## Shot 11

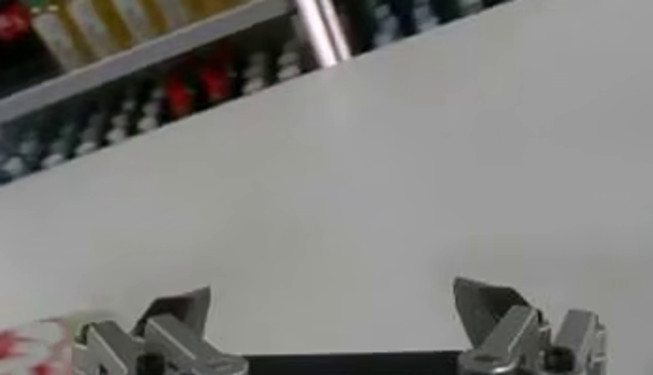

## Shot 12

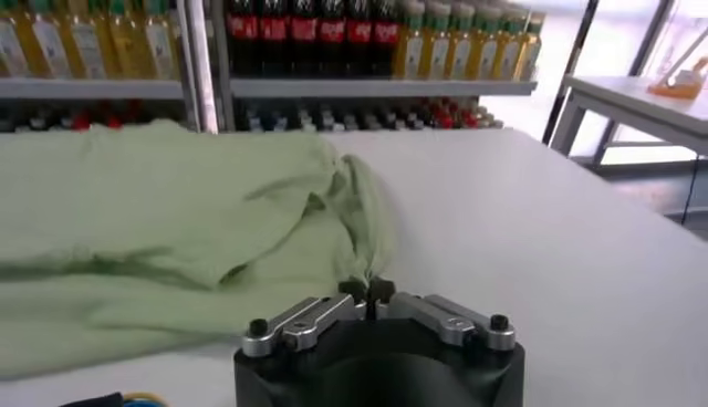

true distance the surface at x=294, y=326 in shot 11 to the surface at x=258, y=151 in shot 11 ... 19.4 cm
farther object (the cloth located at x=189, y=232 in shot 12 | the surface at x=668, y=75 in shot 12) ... the surface at x=668, y=75 in shot 12
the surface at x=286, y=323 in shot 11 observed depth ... 34.0 cm
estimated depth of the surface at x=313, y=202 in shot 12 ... 31.2 cm
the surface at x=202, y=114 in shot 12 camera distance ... 79.5 cm
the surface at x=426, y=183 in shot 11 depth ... 39.0 cm
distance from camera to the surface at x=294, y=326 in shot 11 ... 33.5 cm
